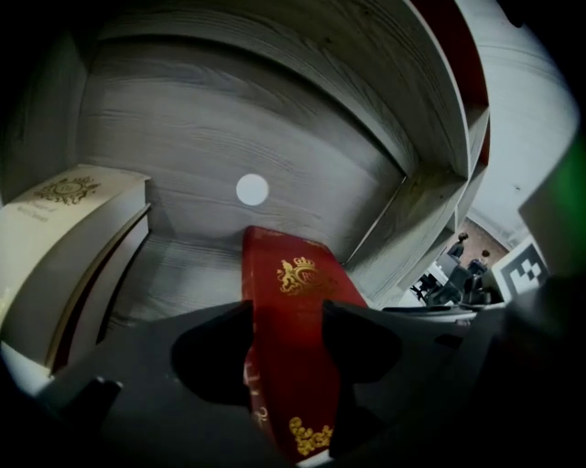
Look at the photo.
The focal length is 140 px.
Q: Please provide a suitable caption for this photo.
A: A robotic gripper holds a red book with gold decoration in front of a grey wooden shelf.
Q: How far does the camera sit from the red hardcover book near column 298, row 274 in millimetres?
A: 175
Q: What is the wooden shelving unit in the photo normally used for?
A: It is normally used for storing and displaying items.
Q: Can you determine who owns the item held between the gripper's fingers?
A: No, the photo does not show who owns it.
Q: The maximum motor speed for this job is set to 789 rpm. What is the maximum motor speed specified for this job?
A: The maximum motor speed specified is 789 rpm.
